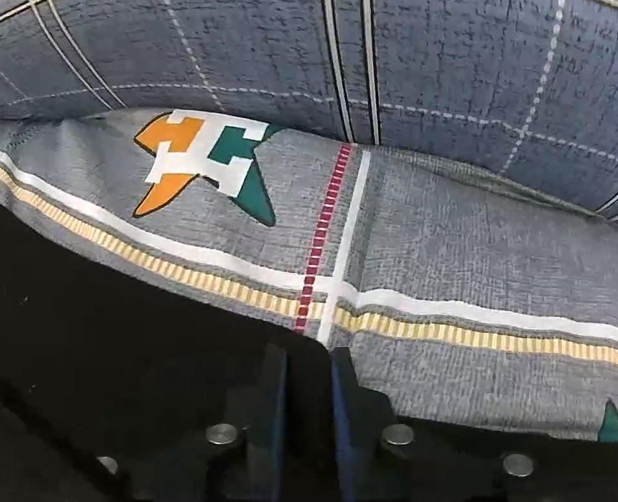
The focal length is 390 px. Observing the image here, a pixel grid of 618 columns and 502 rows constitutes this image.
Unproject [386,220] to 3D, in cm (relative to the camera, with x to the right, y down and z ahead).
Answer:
(3.3, -1.3, 16.4)

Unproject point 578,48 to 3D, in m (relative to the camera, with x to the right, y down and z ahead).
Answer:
(0.104, -0.078, 0.109)

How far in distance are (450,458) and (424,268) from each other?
0.093m

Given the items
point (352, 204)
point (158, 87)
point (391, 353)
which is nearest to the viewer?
point (391, 353)

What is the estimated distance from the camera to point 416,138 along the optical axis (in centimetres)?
17.5

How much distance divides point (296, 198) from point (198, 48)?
0.284 feet

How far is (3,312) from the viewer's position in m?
0.132

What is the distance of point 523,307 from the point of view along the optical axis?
14.3cm

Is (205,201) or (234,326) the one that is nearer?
(234,326)

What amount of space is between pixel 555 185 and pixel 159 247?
0.194 m

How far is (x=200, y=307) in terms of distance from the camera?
0.142 m

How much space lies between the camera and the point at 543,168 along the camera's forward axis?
0.162m

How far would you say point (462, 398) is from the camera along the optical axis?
125 mm

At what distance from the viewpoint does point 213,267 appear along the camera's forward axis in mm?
158

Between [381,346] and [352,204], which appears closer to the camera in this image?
[381,346]

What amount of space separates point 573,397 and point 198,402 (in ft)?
0.458

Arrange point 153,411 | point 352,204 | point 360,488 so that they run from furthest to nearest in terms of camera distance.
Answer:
1. point 352,204
2. point 153,411
3. point 360,488

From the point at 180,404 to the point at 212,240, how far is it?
0.243ft

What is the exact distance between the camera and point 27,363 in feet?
0.390

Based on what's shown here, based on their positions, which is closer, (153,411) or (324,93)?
(153,411)

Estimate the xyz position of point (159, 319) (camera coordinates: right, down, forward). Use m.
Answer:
(-0.056, 0.026, 0.137)

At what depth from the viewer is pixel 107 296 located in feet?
0.469

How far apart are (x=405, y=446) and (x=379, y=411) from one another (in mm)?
16
